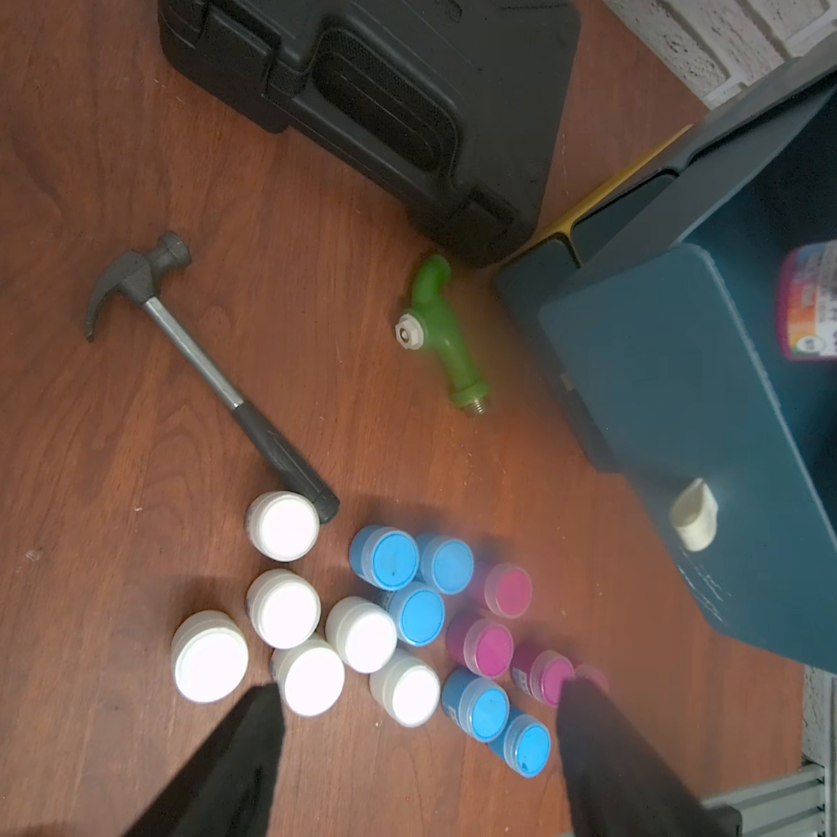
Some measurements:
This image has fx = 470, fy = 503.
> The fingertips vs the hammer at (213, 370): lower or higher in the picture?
lower
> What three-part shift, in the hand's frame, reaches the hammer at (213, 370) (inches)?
left 4.5 / up 0.0 / forward 7.1
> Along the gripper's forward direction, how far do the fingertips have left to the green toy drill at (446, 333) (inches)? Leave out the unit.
9.8
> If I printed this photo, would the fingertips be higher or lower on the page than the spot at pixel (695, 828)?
higher
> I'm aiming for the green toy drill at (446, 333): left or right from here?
right
